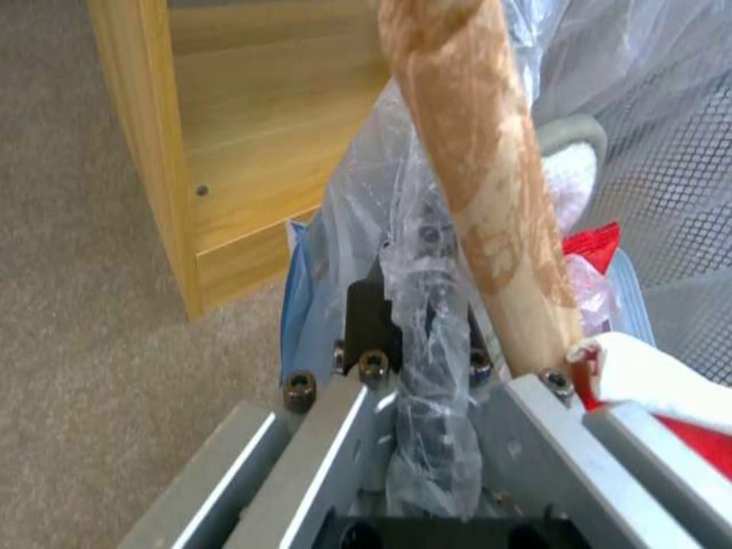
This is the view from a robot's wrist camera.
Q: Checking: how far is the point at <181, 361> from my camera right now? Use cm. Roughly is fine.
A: 44 centimetres
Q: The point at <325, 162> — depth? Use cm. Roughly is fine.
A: 53 centimetres
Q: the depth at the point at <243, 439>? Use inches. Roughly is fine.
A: 3 inches
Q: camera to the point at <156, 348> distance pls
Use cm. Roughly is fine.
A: 44 centimetres
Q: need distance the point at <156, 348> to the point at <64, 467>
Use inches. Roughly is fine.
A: 5 inches
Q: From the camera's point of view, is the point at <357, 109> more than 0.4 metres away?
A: yes
